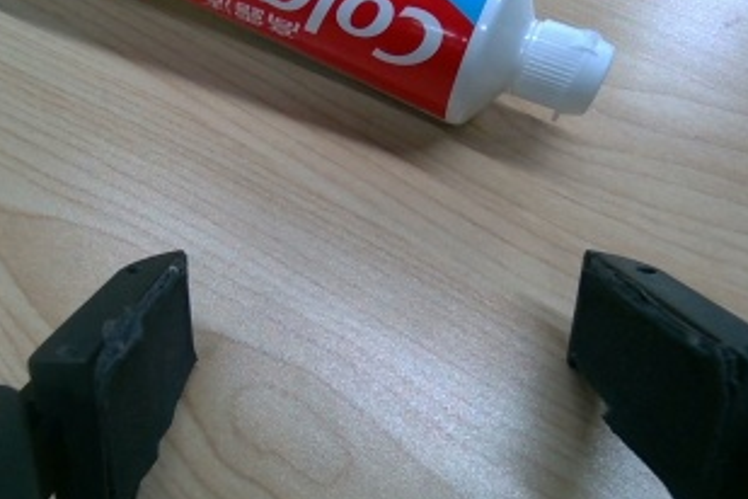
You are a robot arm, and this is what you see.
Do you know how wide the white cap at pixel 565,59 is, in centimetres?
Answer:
1.8 cm
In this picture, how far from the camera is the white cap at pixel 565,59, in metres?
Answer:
0.110 m
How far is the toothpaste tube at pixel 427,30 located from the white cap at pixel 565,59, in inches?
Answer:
1.2 in
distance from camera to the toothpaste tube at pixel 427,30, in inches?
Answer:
4.2 in
